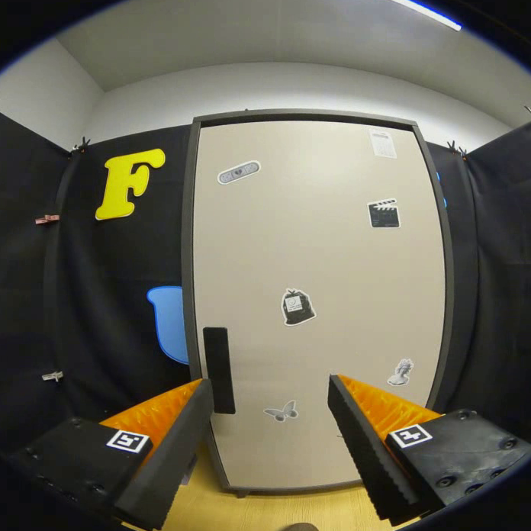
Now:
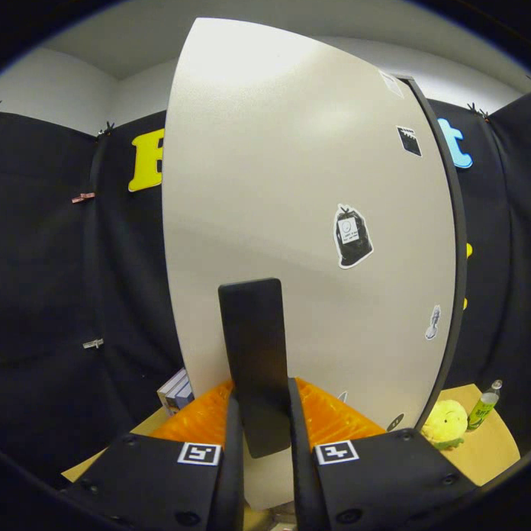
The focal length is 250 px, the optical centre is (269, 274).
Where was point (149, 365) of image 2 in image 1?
[111, 400]
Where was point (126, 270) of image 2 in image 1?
[86, 302]
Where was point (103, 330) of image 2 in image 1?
[62, 363]
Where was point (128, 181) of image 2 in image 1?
[96, 208]
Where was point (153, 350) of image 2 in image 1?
[115, 387]
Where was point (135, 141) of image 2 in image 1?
[108, 163]
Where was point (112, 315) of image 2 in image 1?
[71, 347]
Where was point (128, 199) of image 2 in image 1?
[93, 227]
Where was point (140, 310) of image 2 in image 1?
[100, 345]
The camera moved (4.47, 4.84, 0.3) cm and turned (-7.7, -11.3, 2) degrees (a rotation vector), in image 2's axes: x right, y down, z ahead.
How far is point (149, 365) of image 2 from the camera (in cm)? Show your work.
In image 1: (111, 400)
Lens distortion: too large to triangulate
Estimated depth ~ 87.7 cm
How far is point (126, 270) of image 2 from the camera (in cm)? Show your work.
In image 1: (86, 302)
Lens distortion: too large to triangulate
Estimated depth ~ 83.5 cm
